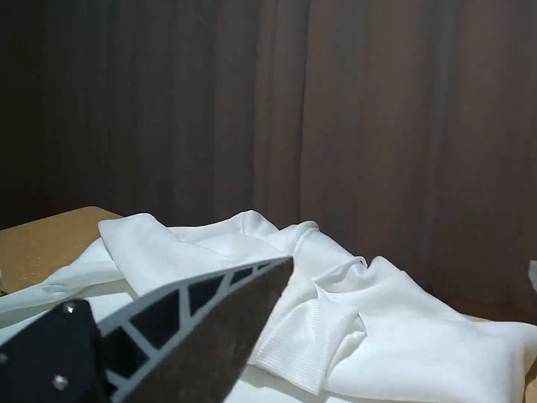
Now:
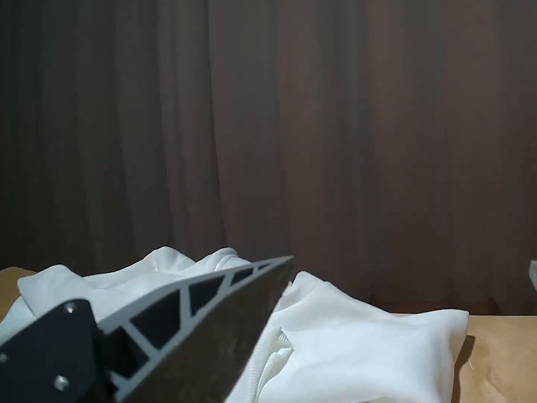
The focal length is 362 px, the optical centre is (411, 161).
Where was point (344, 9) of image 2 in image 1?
out of view
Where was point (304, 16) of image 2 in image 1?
[403, 3]
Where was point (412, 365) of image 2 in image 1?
[488, 376]
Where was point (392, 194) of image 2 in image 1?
[466, 191]
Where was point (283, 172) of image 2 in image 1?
[363, 153]
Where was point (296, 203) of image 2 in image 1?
[371, 185]
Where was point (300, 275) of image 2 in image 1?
[376, 260]
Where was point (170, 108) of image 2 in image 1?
[265, 77]
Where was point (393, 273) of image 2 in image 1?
[454, 269]
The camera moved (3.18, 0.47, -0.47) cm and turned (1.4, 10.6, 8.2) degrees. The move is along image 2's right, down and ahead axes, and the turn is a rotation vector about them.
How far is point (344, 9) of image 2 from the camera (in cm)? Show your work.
Same point in image 1: out of view, so can't triangulate
Estimated depth ≈ 94.7 cm
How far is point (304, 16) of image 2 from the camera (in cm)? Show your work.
Same point in image 1: (403, 3)
Lens distortion: small
With the camera's turn undone = (403, 3) rotated by (-1.4, -10.6, -8.2) degrees = (313, 17)
Parallax in x = 313 - 304 = 9 px, too small to triangulate
Estimated depth ≈ 95.2 cm
